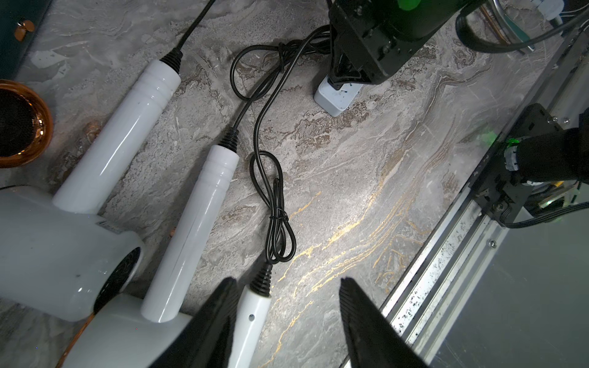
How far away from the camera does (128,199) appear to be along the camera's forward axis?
0.231 meters

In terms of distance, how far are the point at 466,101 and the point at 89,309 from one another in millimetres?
503

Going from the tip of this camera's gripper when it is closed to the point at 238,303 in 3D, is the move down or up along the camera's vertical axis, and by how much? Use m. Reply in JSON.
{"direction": "down", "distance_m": 0.079}

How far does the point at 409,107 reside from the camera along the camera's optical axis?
302 millimetres

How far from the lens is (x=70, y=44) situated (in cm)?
23.9

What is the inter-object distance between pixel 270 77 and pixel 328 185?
15.2 centimetres

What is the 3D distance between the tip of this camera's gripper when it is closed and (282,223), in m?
0.152

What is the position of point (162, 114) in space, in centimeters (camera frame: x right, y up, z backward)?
(-15.3, 6.5, -24.7)

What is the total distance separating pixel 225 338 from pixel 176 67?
258 millimetres

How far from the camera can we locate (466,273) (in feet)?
0.932

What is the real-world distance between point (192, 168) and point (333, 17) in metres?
0.205

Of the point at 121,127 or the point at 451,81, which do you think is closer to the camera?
the point at 121,127

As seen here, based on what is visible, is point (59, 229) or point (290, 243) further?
point (290, 243)

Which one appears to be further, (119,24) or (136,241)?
(119,24)

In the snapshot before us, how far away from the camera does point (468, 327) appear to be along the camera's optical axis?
0.902 ft

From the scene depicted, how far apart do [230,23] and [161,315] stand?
0.320 metres

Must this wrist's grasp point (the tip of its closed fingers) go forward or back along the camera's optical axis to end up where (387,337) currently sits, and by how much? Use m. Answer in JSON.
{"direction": "back", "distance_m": 0.035}

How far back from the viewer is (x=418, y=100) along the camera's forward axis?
305mm

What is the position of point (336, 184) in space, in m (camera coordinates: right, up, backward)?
(0.060, -0.014, -0.272)

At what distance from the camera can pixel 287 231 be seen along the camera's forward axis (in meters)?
0.250

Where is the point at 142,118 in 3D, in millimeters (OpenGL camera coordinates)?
(-154, 53, -215)

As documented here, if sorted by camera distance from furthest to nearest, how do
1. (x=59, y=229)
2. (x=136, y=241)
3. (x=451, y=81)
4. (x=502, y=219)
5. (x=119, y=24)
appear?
1. (x=451, y=81)
2. (x=502, y=219)
3. (x=119, y=24)
4. (x=136, y=241)
5. (x=59, y=229)

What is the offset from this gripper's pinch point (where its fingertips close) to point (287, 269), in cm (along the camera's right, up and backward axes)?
(-0.3, -5.9, -15.5)

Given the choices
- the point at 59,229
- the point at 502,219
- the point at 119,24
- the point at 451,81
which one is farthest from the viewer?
the point at 451,81

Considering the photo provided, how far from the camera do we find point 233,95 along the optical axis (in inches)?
10.36

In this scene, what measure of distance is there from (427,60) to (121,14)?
1.389 feet

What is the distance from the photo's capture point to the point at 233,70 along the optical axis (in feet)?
0.873
